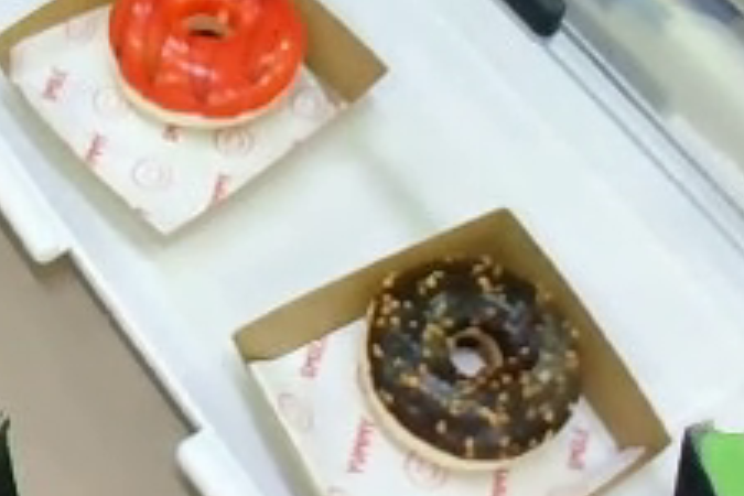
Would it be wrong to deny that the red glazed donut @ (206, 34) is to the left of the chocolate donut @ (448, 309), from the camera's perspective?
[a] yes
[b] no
[a] yes
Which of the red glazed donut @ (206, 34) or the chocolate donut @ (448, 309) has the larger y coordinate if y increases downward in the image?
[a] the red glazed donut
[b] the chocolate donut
[b] the chocolate donut
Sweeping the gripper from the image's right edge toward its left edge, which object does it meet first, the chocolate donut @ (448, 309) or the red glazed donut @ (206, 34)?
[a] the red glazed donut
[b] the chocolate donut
[b] the chocolate donut
